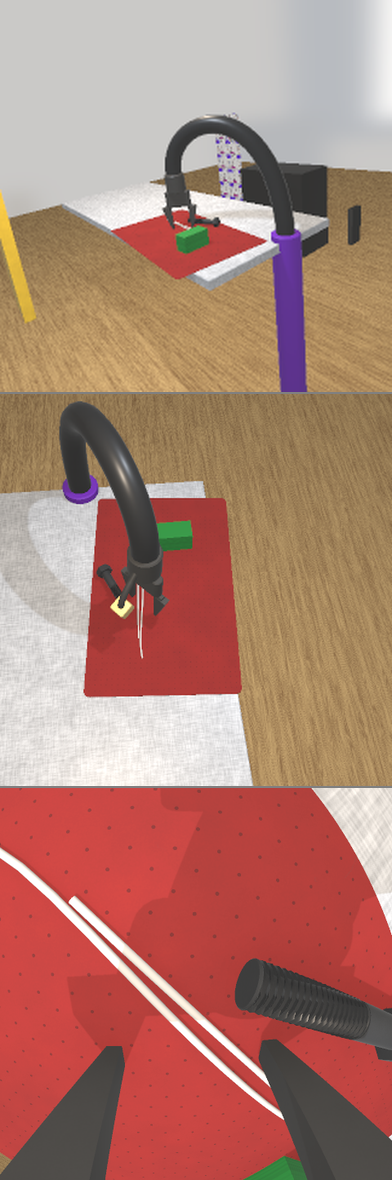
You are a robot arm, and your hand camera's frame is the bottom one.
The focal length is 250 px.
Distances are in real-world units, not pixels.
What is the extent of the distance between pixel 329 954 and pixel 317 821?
0.06m

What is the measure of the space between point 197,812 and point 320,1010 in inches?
3.45

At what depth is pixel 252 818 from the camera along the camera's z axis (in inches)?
3.22

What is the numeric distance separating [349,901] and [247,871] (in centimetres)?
5.4

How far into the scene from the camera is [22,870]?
0.07 metres

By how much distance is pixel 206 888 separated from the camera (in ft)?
0.29

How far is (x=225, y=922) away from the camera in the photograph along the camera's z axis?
3.73 inches

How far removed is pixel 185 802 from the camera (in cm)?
7.7

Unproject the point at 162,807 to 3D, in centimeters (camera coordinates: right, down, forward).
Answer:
(-1.1, -6.7, 7.6)

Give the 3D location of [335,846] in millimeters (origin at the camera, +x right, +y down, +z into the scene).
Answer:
(66, -62, 89)

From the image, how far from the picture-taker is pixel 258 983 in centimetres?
7.9

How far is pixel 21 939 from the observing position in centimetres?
8.4

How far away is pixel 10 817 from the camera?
0.07 meters

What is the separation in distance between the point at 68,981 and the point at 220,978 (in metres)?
0.06

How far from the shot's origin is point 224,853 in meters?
0.09

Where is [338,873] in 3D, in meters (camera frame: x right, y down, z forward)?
(0.067, -0.050, 0.093)

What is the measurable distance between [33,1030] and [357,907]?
16.9 cm

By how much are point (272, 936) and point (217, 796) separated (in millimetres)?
62
